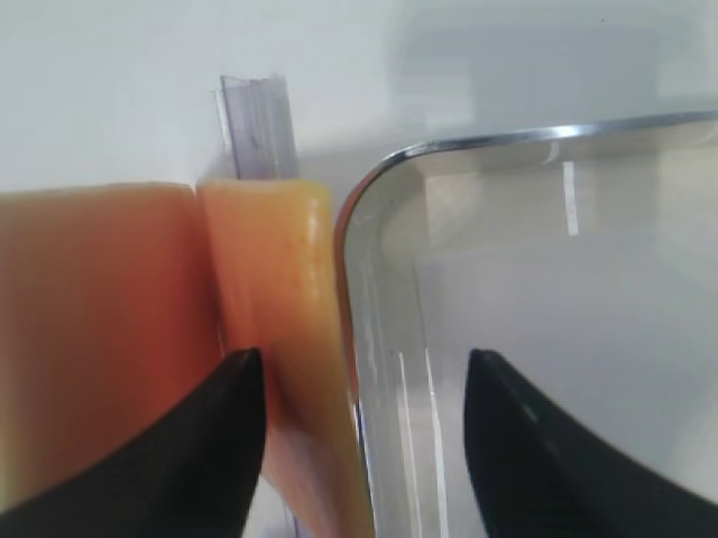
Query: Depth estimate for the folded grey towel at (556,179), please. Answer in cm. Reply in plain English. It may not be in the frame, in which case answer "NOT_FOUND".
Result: NOT_FOUND
Query: Point to the tray, then give the depth in cm. It may not be in the frame, in which case answer "NOT_FOUND".
Result: (500,280), 17.4 cm
Query: Using depth, how far is the spot at pixel (415,128) from the spot at pixel (440,28) in cm? Reply in plain English.
Result: My estimate is 2.9 cm.
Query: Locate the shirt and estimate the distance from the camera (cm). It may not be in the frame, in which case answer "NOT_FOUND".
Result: NOT_FOUND
